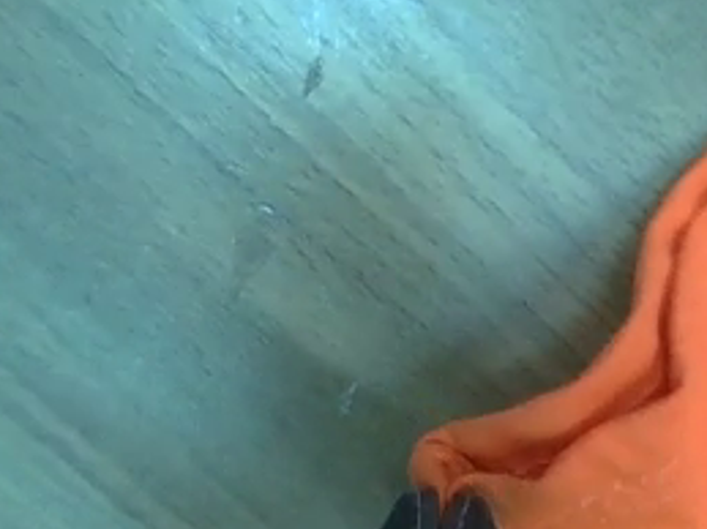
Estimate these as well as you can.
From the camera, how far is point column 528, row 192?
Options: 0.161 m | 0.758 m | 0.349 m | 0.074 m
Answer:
0.161 m
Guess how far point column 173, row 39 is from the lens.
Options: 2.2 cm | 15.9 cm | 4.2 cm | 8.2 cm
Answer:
15.9 cm
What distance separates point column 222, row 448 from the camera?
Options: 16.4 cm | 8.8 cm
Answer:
16.4 cm
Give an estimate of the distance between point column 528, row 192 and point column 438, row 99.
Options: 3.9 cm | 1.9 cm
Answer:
1.9 cm
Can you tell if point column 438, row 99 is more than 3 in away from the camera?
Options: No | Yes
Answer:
Yes
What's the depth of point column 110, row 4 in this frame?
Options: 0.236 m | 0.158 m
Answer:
0.158 m
